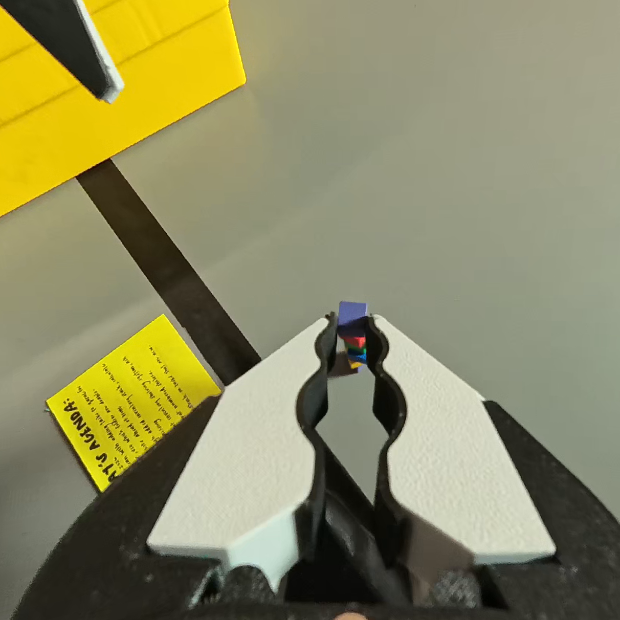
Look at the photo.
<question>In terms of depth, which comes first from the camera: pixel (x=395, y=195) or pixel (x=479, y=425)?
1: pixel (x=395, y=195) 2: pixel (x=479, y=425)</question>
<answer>2</answer>
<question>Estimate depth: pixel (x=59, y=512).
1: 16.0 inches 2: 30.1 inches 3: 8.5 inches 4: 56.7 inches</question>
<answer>3</answer>
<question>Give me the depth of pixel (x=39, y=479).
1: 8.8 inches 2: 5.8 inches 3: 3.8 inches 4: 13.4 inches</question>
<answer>1</answer>
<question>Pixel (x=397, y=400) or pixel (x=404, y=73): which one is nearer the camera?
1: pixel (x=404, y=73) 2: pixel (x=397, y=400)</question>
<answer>2</answer>
